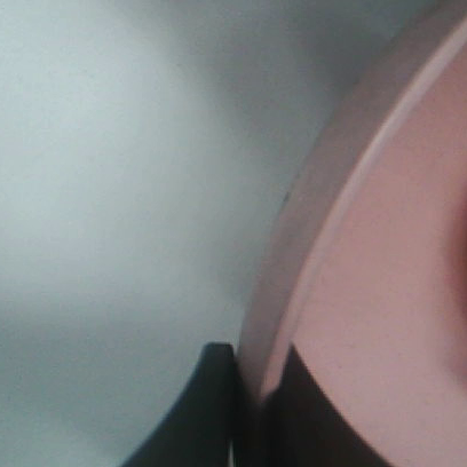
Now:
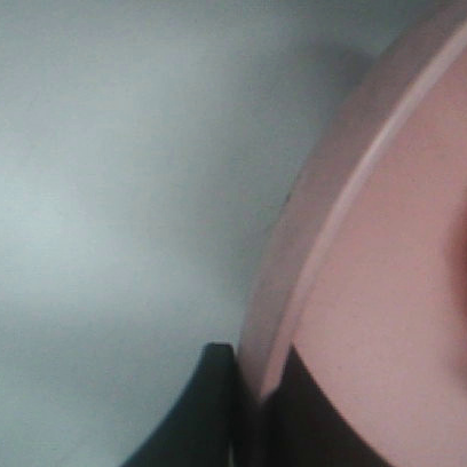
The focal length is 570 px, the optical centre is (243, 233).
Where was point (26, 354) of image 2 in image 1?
[228, 302]
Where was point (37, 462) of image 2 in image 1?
hidden
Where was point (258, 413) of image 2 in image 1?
on the gripper
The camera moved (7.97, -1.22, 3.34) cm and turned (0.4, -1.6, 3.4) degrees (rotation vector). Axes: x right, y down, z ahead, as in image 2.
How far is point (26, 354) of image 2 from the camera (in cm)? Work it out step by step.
In image 1: (228, 302)
Lens distortion: small
With the camera's turn undone = (228, 302) rotated by (-0.4, 1.6, -3.4) degrees = (248, 306)
Parallax in x = 248 − 26 = 222 px
Pixels from centre = 248 − 243 = 5 px
Depth = (focal length × move right − pixels from centre × move ahead) ÷ parallax = (570 × 7.97 − 5 × 3.34) ÷ 222 = (4542.9 − 16.7) ÷ 222 = 4526.2 ÷ 222 = 20.4 cm
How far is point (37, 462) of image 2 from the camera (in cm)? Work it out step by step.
In image 1: hidden, so can't triangulate
Estimated depth ≈ 22.0 cm
